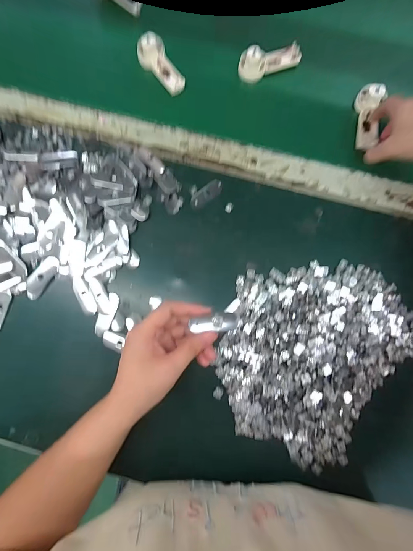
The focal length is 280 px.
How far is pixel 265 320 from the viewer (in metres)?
0.342

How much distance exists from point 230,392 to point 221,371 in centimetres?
2.6

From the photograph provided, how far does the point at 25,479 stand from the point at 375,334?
1.358 ft

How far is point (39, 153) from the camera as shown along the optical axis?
1.260ft

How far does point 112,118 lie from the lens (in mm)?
399

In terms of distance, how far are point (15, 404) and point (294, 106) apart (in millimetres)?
605

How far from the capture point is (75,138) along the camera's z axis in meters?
0.396

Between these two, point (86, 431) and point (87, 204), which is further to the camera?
point (87, 204)

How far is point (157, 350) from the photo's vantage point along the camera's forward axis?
0.263 metres

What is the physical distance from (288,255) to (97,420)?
28.7cm

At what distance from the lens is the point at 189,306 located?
276mm

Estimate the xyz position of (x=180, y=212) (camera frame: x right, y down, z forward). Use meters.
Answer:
(-0.036, -0.086, 0.376)

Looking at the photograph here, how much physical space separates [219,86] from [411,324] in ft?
1.582

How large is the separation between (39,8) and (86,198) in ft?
2.170

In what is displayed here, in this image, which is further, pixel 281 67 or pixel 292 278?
pixel 281 67

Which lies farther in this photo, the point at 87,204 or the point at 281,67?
the point at 281,67

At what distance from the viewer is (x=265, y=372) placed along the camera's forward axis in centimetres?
33.2

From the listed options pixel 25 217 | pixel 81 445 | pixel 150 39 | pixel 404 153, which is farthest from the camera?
pixel 150 39

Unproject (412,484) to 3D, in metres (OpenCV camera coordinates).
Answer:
(0.249, 0.253, 0.334)

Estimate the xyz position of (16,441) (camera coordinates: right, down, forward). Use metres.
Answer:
(-0.222, 0.194, 0.323)

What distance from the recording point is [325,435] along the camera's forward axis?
317 mm

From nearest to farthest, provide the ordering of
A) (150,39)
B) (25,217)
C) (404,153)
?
(404,153), (25,217), (150,39)

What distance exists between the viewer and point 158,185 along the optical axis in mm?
380
